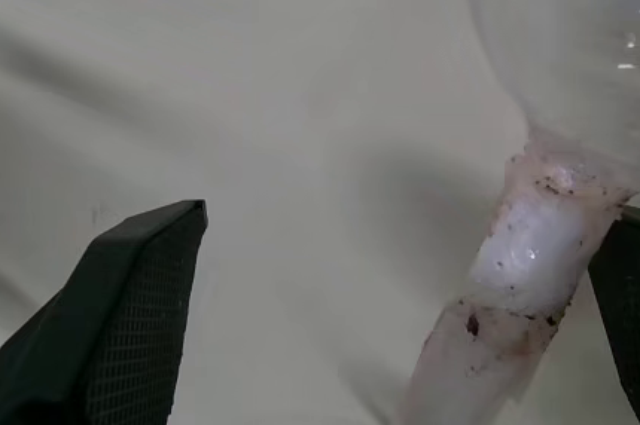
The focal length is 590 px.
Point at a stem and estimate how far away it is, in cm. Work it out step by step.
Location: (509, 283)
Edge pixels: (436, 320), (533, 374)
Span in pixels = √((533 - 436)² + (374 - 320)²) = 111 px
True span ≈ 1.6 cm
Depth = focal length · true span / span in pixels = 590 · 1.6 / 111 = 8.5 cm
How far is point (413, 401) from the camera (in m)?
0.096
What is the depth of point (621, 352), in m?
0.086
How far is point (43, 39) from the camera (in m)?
0.226
